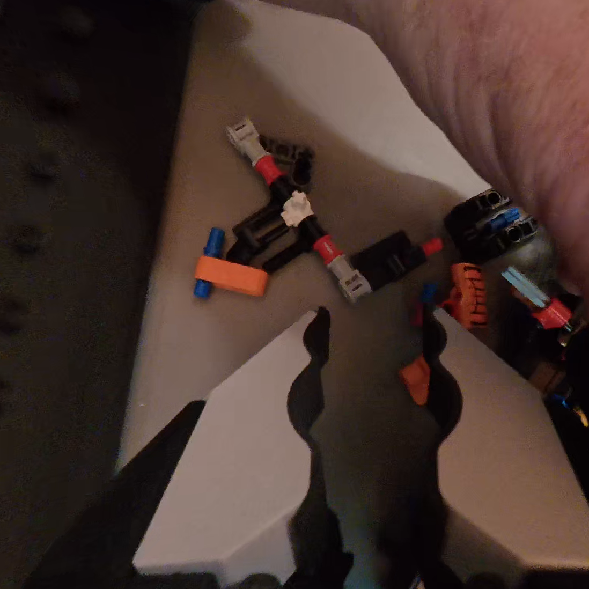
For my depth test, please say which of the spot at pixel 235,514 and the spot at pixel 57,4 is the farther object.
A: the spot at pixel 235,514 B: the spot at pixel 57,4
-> B
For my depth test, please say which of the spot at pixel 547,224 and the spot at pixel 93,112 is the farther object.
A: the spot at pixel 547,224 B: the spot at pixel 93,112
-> B
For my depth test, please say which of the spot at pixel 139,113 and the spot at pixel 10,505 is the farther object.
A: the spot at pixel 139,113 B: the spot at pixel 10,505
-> A
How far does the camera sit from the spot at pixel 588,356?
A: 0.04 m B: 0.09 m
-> B
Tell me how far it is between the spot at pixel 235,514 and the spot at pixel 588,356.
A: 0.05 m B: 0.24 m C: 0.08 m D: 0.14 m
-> C
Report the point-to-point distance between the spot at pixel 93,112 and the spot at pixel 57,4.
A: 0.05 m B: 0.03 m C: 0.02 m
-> B
